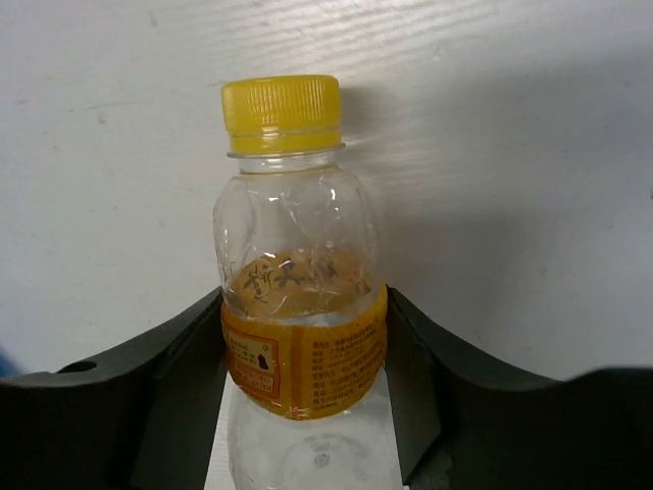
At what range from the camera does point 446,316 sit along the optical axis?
0.157 meters

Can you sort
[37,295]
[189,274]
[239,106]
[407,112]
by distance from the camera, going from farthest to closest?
[37,295] → [189,274] → [407,112] → [239,106]

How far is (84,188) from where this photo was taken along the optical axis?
17.5cm

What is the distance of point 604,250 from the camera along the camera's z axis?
0.131m

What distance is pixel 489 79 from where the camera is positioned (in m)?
0.118

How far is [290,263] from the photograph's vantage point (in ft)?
0.352

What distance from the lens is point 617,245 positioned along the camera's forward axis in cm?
12.9

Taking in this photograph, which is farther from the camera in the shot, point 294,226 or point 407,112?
point 407,112

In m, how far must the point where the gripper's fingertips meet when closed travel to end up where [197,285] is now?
0.062

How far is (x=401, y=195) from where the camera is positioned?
0.140m

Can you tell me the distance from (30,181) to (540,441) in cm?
21.8

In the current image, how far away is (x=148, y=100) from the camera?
14.9 cm

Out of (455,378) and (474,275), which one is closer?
(455,378)

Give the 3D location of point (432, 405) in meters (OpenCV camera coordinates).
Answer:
(0.020, 0.029, 0.075)

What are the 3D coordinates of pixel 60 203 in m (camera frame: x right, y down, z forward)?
(-0.123, -0.022, 0.182)

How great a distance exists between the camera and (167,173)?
0.527 feet

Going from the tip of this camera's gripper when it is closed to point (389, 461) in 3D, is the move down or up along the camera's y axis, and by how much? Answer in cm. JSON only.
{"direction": "down", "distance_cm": 5.5}

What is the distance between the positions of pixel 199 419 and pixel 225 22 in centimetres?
12.2

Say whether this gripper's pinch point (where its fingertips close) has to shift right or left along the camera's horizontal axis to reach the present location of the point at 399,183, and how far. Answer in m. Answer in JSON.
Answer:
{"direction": "right", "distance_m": 0.031}

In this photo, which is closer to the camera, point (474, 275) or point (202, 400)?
point (202, 400)

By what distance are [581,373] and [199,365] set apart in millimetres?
142

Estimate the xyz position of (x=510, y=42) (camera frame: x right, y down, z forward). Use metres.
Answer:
(0.053, -0.060, 0.113)

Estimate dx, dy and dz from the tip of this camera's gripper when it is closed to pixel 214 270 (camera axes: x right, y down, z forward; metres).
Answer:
(-0.043, -0.008, 0.027)

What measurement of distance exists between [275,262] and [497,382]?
0.062 meters

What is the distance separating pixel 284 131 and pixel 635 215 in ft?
0.366

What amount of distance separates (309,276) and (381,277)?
0.056 metres

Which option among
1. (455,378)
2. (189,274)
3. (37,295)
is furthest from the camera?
(37,295)
